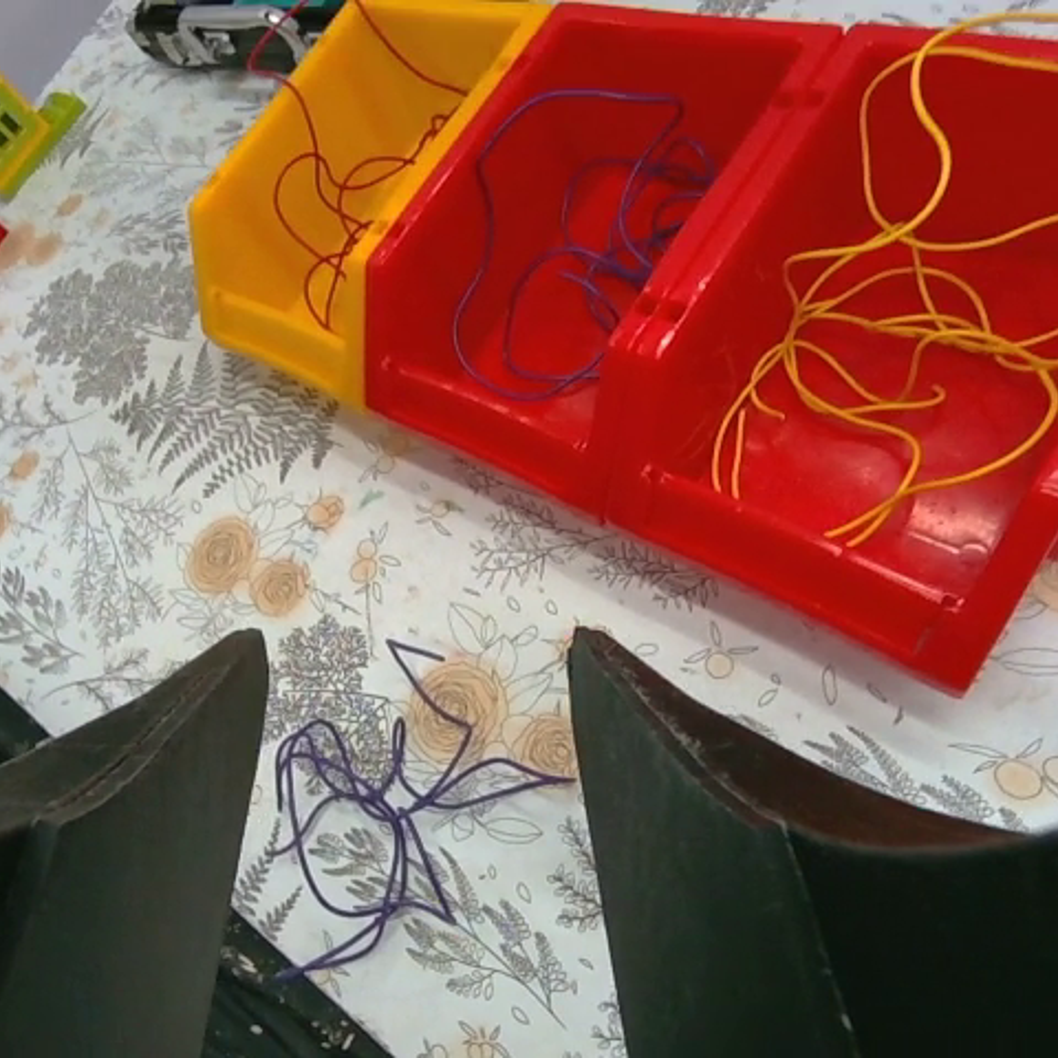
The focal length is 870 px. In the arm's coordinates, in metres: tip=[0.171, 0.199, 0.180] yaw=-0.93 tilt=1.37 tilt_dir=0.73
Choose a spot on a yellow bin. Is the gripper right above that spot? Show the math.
Yellow bin: at (459, 34)
Going straight down, the gripper lands at: (634, 811)
Error right in the picture ~ -0.026 m
Error up in the picture ~ 0.329 m
Picture right, in the arm's axes = (cos(yaw), sin(yaw)) = (cos(-0.93), sin(-0.93)) = (0.598, -0.802)
Picture up, in the arm's axes = (-sin(yaw), cos(yaw)) = (0.802, 0.598)
Move = error right * picture right + error up * picture up = -0.026 * (0.598, -0.802) + 0.329 * (0.802, 0.598) = (0.248, 0.218) m
Target = tip + move = (0.171, 0.199) + (0.248, 0.218) = (0.419, 0.417) m
Distance to move = sqrt(0.248**2 + 0.218**2) = 0.330 m
Lined up (within 0.02 m)? 0.330 >= 0.02, so no
